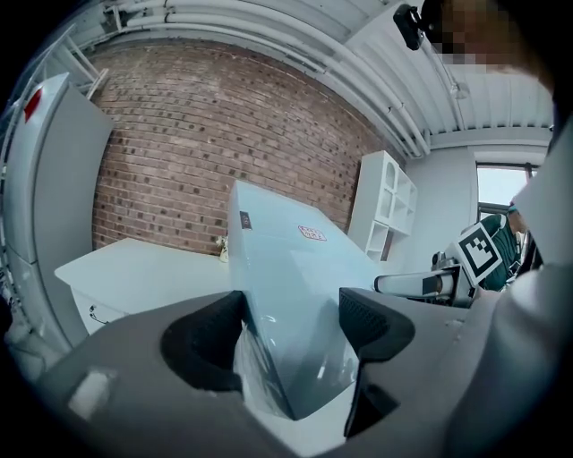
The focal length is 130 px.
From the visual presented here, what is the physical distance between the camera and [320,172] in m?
1.091

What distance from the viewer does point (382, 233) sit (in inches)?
44.44

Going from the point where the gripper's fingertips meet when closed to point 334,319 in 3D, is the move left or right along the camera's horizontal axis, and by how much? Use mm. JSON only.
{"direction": "right", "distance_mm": 24}

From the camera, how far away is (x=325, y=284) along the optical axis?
100 millimetres

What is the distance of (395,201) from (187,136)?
1.867 m

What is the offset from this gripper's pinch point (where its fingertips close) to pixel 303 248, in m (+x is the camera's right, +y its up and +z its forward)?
(0.006, 0.033, 0.011)

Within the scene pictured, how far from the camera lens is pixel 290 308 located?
0.074m

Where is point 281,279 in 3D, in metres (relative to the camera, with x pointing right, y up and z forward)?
(-0.004, -0.037, 0.091)

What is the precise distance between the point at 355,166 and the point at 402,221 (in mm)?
838

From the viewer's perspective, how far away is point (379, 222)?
1.042 m

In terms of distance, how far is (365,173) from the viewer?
1.151 meters

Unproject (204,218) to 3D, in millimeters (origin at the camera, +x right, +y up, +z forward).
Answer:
(-539, 49, 794)

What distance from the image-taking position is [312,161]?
104.1 centimetres

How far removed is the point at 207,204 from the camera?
788mm

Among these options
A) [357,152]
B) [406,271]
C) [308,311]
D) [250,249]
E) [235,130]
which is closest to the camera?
[308,311]

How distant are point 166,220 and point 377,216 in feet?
5.102

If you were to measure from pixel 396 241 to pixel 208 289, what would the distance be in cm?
214.6

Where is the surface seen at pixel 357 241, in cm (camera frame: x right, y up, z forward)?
(61.5, -13.9, 111.0)

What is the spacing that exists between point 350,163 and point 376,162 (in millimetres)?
255

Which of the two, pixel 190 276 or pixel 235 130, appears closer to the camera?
pixel 190 276

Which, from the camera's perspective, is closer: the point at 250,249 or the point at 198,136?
the point at 250,249

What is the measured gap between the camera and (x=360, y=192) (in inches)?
46.46

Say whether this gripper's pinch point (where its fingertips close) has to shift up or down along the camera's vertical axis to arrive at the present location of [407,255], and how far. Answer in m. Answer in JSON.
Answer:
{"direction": "down", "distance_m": 0.340}

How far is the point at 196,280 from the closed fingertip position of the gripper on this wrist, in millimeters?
612

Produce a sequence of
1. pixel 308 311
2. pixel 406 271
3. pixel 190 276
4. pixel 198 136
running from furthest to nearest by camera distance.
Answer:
pixel 406 271, pixel 198 136, pixel 190 276, pixel 308 311

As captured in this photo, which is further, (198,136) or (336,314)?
(198,136)

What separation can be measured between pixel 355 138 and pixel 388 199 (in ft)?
2.409
